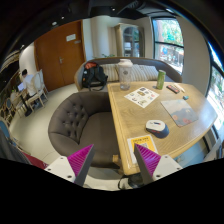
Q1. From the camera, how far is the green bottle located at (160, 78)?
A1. ~55.6 cm.

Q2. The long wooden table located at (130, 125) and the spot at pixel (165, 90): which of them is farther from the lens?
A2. The spot at pixel (165, 90).

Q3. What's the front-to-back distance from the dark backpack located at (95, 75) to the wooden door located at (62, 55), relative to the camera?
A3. ~90.3 cm.

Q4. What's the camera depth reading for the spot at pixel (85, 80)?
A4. ~118.9 cm.

